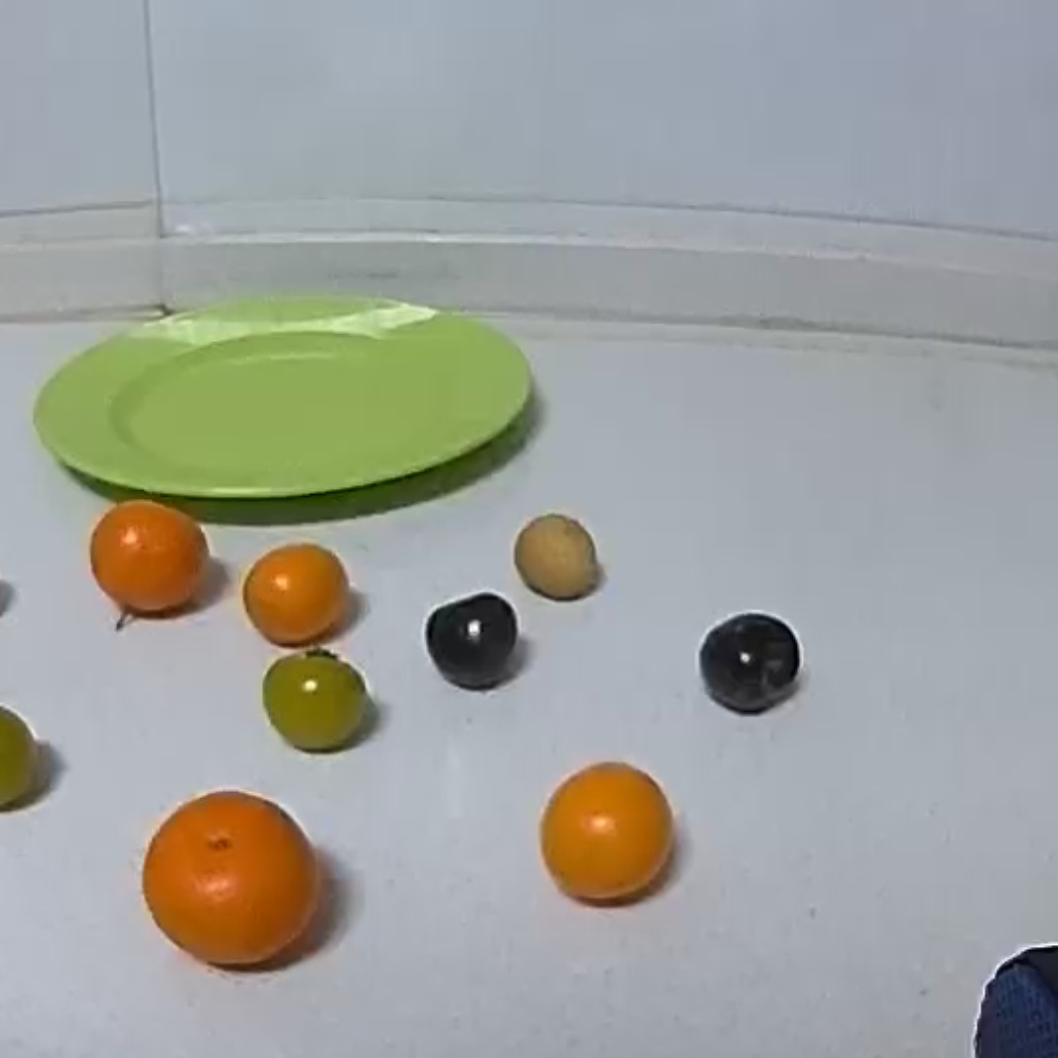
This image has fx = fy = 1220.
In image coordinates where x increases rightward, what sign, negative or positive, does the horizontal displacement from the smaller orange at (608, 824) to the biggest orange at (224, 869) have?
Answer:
negative
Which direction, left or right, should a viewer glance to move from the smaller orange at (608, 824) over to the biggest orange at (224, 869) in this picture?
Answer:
left
